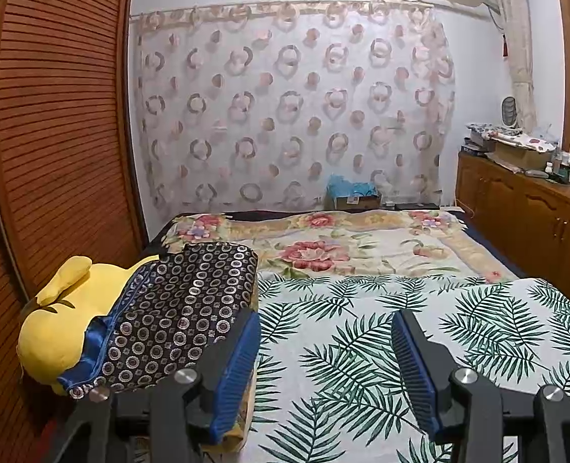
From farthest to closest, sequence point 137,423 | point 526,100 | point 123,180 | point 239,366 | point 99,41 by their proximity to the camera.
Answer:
point 526,100 > point 123,180 > point 99,41 > point 239,366 > point 137,423

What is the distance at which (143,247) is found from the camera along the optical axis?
1.312 meters

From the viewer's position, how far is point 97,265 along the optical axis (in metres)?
0.730

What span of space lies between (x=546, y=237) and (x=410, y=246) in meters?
0.854

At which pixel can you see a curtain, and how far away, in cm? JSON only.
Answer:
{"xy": [289, 113], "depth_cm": 200.4}

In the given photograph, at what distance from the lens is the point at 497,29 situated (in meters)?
1.657

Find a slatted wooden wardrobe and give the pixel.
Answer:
(29, 153)

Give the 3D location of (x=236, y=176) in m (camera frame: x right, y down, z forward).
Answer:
(-0.345, -0.389, 2.156)

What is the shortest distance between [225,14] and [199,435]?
90.14 inches

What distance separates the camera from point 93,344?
28.6cm

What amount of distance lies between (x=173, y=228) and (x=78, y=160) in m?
0.623

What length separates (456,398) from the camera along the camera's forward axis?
0.207 ft

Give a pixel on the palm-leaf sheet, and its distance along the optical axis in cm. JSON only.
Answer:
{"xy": [380, 356], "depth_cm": 35.8}

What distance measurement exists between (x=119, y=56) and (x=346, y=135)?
1553 millimetres

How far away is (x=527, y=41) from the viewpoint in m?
1.364

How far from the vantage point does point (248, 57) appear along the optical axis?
1.846m

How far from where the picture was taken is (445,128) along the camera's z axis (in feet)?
6.535

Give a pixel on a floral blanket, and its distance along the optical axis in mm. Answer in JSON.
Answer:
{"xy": [355, 244], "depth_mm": 1269}

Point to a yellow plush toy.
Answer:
(56, 329)

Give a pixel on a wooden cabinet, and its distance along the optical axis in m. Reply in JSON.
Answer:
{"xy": [556, 225], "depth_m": 1.121}

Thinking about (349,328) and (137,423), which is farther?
(349,328)

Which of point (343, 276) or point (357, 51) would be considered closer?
point (343, 276)

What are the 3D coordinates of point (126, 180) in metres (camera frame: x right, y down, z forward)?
(-0.676, -0.212, 1.174)
